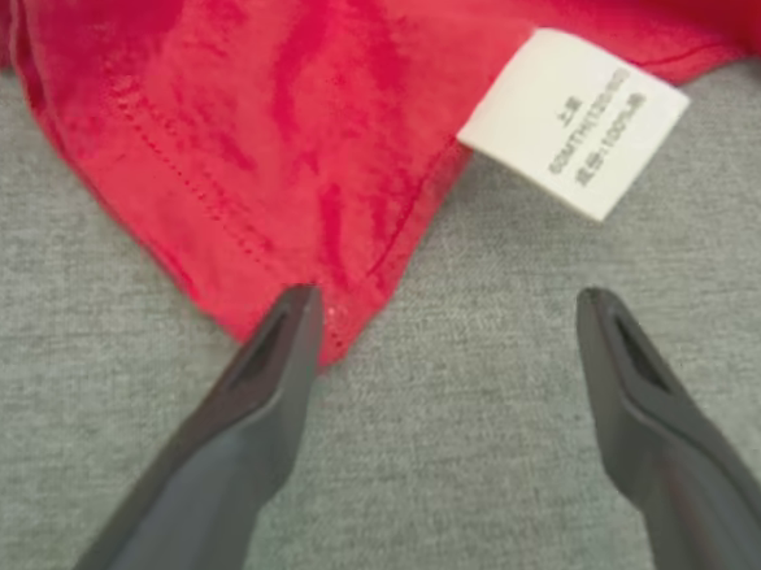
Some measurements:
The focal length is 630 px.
In the real world, how wide is the small white tag? Reply in plain English.
Answer:
The width of the small white tag is 30 mm.
